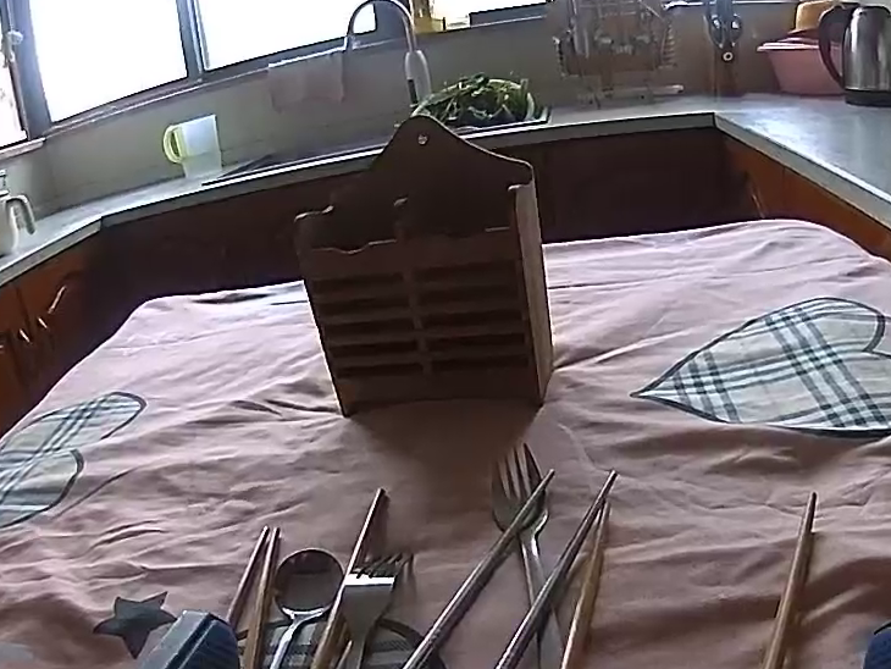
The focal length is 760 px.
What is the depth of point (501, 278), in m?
0.446
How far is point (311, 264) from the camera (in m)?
0.456
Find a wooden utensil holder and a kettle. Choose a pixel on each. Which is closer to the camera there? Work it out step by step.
Wooden utensil holder: at (425, 255), depth ≈ 44.4 cm
Kettle: at (873, 73), depth ≈ 137.5 cm
Compare the depths: 44.4 < 137.5
Answer: wooden utensil holder
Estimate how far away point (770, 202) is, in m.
1.124
